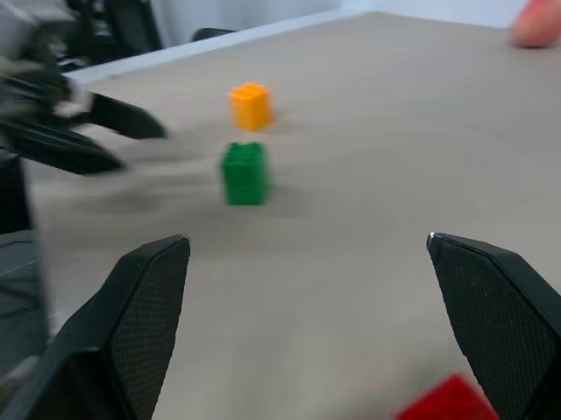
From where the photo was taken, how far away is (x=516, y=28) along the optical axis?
518 millimetres

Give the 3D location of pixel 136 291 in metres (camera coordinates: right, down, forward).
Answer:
(-0.026, 0.015, 0.065)

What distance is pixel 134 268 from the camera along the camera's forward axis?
7.1cm

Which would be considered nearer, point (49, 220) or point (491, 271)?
point (491, 271)

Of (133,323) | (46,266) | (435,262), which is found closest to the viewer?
(133,323)

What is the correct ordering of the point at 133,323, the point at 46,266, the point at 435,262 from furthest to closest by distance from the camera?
the point at 46,266 > the point at 435,262 > the point at 133,323

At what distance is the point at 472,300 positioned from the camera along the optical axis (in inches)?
3.17

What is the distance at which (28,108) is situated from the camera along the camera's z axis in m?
0.239

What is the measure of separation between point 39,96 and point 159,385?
0.828 feet

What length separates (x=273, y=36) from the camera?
2.547ft

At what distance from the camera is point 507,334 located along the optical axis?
0.222 ft

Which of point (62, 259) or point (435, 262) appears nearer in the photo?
point (435, 262)

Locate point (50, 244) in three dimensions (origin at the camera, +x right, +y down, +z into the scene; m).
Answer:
(-0.167, 0.026, 0.254)

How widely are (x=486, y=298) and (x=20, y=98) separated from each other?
0.952 ft

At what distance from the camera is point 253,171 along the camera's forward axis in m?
0.257

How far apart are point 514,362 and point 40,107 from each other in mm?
299

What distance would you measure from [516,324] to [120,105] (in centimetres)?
33.0

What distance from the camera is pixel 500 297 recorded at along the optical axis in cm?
7.0

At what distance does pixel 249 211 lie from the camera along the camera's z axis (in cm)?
26.2

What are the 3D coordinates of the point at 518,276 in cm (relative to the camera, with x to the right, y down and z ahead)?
(4.9, 1.3, 7.0)

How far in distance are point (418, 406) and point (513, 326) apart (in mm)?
64

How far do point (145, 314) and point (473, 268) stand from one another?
72 mm

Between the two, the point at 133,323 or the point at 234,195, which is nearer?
the point at 133,323
